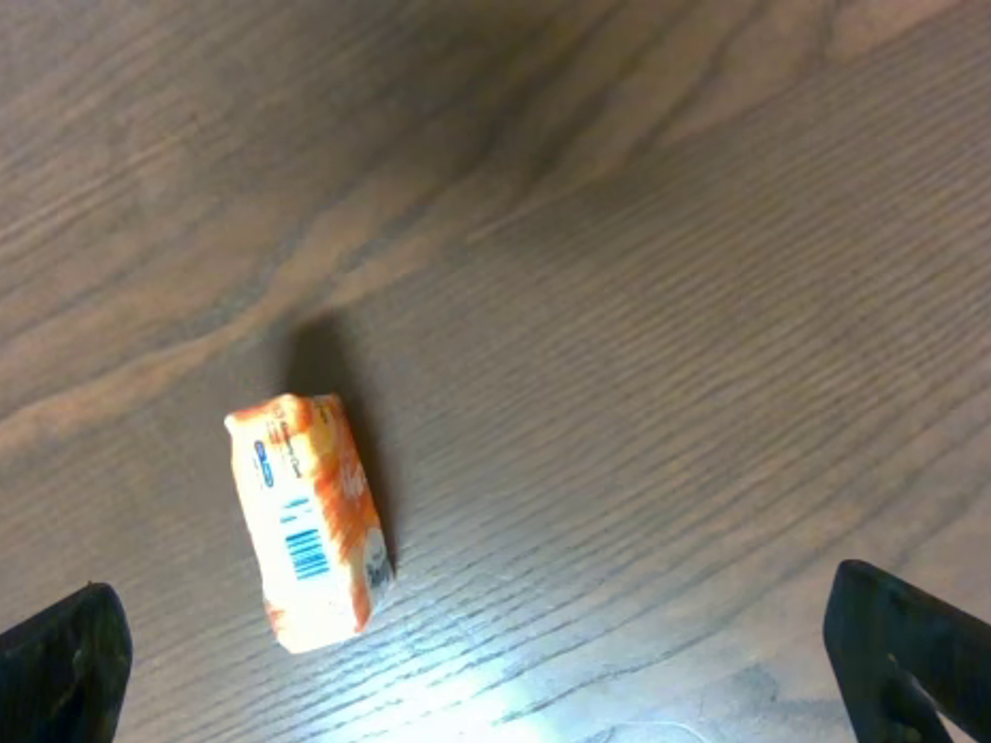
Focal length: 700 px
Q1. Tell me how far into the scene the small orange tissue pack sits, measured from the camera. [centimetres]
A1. 20.5

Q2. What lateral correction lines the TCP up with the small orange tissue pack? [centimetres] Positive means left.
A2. +4.5

